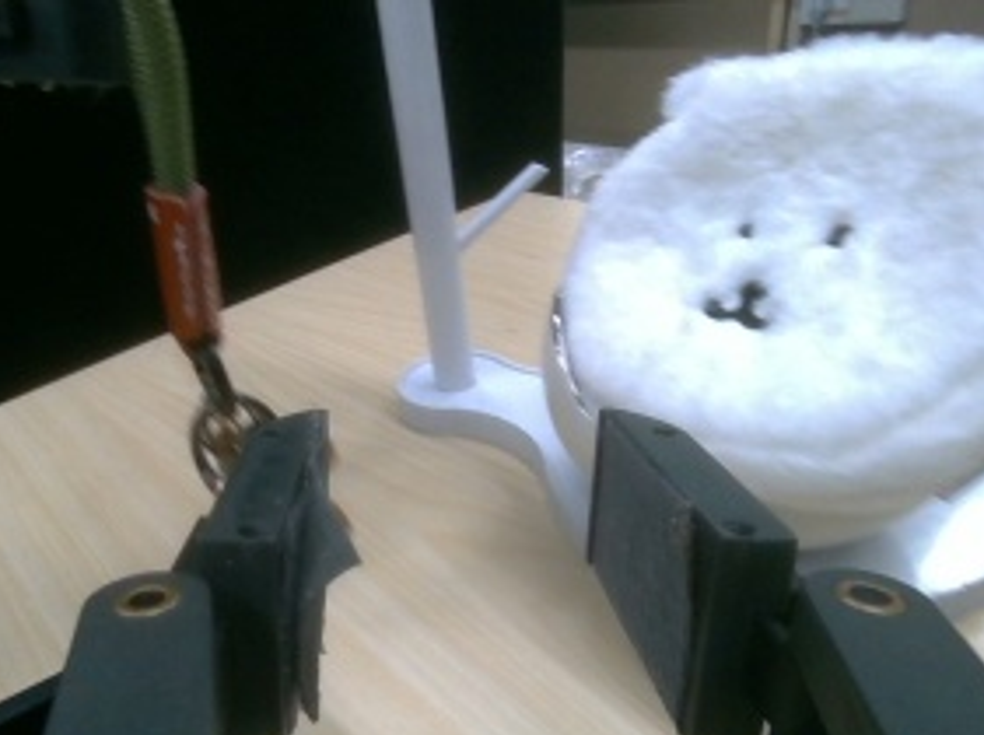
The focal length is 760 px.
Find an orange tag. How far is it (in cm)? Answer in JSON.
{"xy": [176, 211], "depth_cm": 16.8}
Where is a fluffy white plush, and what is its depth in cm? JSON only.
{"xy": [849, 278], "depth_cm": 18.8}
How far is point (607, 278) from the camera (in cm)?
24.6
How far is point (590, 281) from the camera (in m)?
0.250
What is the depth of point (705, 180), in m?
0.231
